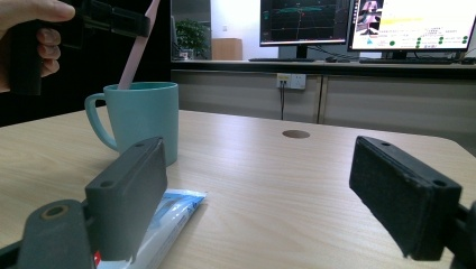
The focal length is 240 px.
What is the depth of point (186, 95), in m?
1.766
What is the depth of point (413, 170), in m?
0.070
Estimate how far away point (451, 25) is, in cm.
129.0
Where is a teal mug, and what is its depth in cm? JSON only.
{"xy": [143, 105], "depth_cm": 26.8}
